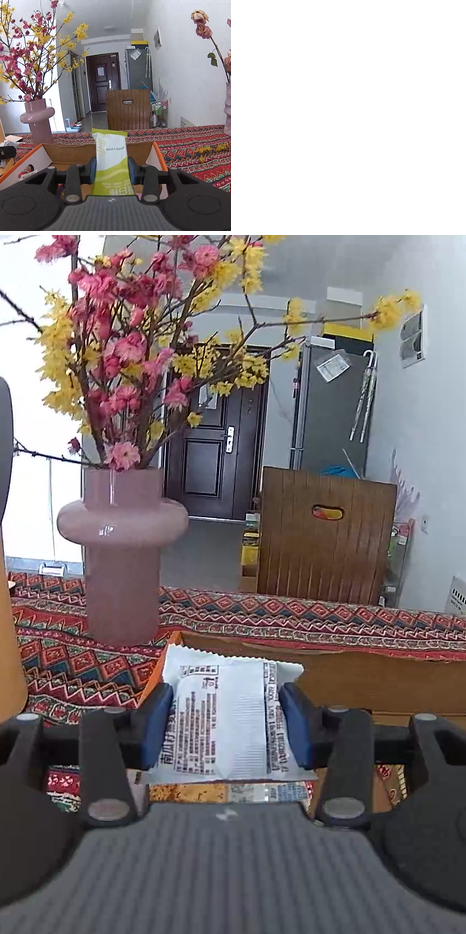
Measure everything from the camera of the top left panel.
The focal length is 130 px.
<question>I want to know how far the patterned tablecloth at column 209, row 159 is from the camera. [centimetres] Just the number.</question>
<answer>29.9</answer>
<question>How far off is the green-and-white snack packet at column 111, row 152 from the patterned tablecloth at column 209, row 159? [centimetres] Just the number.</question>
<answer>33.9</answer>
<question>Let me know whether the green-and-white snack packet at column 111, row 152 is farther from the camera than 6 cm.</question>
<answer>yes</answer>
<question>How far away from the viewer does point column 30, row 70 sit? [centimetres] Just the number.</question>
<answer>33.6</answer>
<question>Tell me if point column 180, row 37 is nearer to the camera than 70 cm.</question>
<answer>no</answer>
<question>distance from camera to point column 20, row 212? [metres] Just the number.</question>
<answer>0.032</answer>
